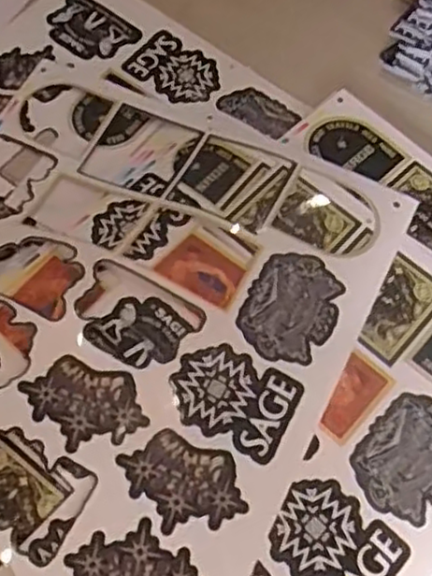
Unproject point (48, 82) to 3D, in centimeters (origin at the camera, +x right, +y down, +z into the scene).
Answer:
(-13.6, -16.7, 55.8)

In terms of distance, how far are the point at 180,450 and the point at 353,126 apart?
27.7cm

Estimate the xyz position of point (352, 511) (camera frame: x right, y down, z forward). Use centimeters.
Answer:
(8.0, 13.0, 41.9)

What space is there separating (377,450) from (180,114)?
29.3 centimetres

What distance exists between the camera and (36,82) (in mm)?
557

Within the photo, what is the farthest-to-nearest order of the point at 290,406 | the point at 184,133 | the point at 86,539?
1. the point at 184,133
2. the point at 290,406
3. the point at 86,539

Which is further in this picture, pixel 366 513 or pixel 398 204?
pixel 398 204

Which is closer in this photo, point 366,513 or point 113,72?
point 366,513

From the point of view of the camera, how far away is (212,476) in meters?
0.42

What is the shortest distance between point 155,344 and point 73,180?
15.5cm

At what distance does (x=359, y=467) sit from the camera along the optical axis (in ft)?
1.41

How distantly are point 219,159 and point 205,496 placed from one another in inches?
9.52

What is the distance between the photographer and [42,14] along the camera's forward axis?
0.58m

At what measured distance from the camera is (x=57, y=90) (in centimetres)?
55.8

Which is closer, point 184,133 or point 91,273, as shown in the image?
point 91,273

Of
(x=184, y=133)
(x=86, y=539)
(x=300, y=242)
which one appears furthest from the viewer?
(x=184, y=133)

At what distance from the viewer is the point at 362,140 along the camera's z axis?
1.745ft

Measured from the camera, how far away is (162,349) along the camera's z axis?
0.45m

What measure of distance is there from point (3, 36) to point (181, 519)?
408 mm

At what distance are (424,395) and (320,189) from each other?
6.24 inches

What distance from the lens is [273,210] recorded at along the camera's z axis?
0.49 m

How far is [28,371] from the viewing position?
0.43m

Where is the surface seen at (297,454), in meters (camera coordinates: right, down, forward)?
(0.049, 0.100, 0.431)
